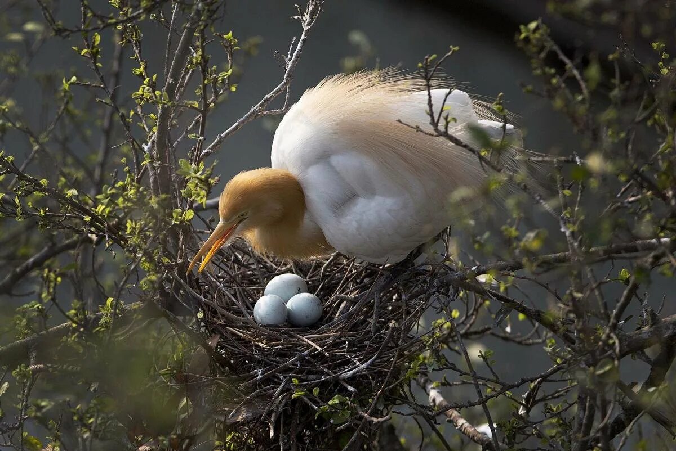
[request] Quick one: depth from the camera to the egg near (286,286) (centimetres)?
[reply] 109.8 cm
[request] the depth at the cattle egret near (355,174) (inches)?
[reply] 39.8 in
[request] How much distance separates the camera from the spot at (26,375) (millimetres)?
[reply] 840 mm
